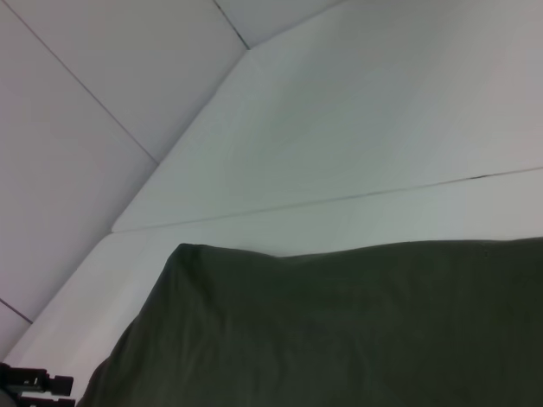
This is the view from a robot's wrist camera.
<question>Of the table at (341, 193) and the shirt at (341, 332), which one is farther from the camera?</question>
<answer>The table</answer>
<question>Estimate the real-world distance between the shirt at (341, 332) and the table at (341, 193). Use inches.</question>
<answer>8.6 in</answer>
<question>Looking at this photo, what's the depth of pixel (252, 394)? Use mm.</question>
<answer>447 mm</answer>
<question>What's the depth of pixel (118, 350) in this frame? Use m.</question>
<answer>0.597 m</answer>
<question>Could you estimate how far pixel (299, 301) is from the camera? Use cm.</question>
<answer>49.8 cm</answer>
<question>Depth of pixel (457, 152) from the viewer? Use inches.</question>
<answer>21.4 in</answer>
